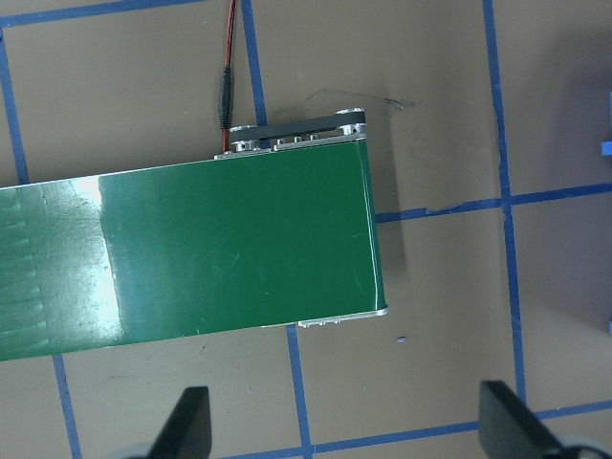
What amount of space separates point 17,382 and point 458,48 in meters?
0.57

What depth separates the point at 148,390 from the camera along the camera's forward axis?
1.526 ft

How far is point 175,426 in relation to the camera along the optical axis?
117mm

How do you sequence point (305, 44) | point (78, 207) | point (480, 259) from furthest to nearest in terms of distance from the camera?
point (480, 259) → point (305, 44) → point (78, 207)

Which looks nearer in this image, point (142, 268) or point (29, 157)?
point (142, 268)

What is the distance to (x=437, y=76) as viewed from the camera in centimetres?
44.3

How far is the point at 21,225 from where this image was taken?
0.38 metres

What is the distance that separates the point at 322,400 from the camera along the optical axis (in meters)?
0.47

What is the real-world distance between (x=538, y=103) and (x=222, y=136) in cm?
32.2

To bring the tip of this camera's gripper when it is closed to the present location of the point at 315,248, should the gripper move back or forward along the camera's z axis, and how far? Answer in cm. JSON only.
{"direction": "forward", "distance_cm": 22.9}

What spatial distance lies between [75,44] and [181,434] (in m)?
0.44

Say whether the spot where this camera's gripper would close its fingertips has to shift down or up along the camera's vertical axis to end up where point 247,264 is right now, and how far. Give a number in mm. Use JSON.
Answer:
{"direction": "up", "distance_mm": 27}

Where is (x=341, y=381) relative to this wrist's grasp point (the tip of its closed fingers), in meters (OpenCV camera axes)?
(0.021, 0.105, 0.312)

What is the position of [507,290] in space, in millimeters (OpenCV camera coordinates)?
(207, 67, 468)

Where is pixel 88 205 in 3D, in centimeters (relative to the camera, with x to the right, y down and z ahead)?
(-19.2, -1.8, 37.9)

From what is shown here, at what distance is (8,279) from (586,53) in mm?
589

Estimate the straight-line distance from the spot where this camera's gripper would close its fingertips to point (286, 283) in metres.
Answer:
0.23

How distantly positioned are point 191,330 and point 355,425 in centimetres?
21.4

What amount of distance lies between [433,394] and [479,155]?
10.18 inches

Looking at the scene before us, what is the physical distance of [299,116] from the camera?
442 millimetres

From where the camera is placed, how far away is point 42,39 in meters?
0.43

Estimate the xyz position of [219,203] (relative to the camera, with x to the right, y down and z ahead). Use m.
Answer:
(-0.080, -0.020, 0.383)

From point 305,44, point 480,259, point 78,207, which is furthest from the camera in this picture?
point 480,259

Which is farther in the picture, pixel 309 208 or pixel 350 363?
pixel 350 363

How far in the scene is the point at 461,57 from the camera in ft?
1.45

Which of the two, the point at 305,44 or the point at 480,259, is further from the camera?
the point at 480,259

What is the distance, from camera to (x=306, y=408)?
473 mm
